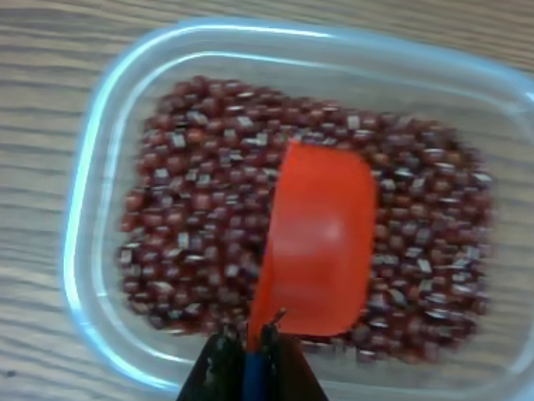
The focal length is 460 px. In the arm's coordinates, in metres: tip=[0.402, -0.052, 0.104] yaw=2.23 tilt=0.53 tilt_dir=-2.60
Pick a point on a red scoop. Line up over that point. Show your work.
Red scoop: at (312, 241)
Going straight down, the gripper lands at: (253, 309)
Gap right in the image ≈ 0.015 m
Gap up in the image ≈ 0.025 m
Image right, in the arm's axes = (cos(yaw), sin(yaw)) = (cos(2.23), sin(2.23)) = (-0.612, 0.790)
Image up, in the arm's axes = (-sin(yaw), cos(yaw)) = (-0.790, -0.612)
Move = gap right × image right + gap up × image up = 0.015 × (-0.612, 0.790) + 0.025 × (-0.790, -0.612) = (-0.029, -0.003) m
New position = tip + move = (0.402, -0.052) + (-0.029, -0.003) = (0.373, -0.055) m
Distance to move = √((-0.029)² + (-0.003)²) = 0.029 m
Lined up to begin with (within 0.02 m)? 0.029 ≥ 0.02, so no
